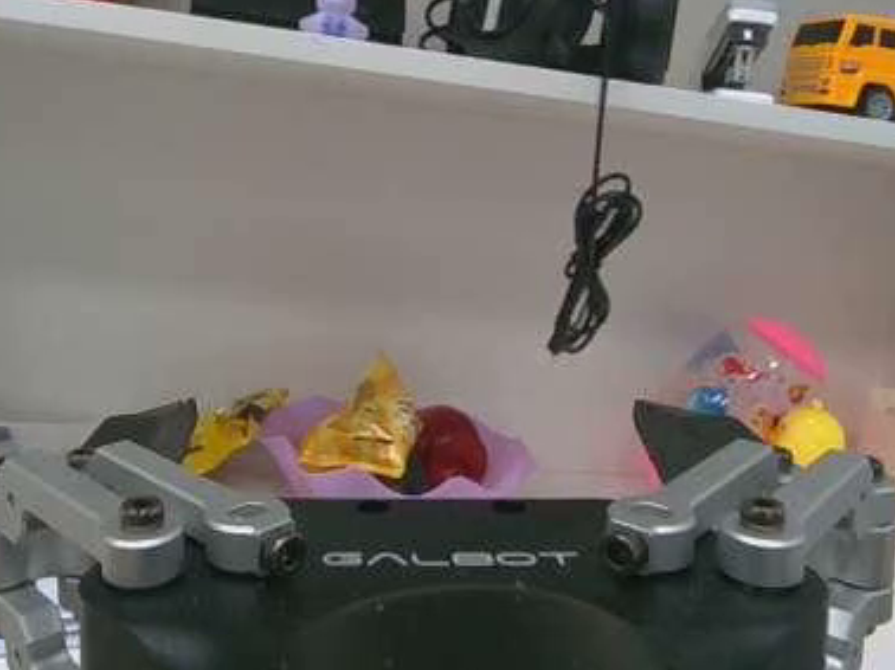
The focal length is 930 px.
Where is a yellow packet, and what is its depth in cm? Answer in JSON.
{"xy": [370, 436], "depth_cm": 61.9}
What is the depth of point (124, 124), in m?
0.744
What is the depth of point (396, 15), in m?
0.694
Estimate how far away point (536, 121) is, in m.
0.809
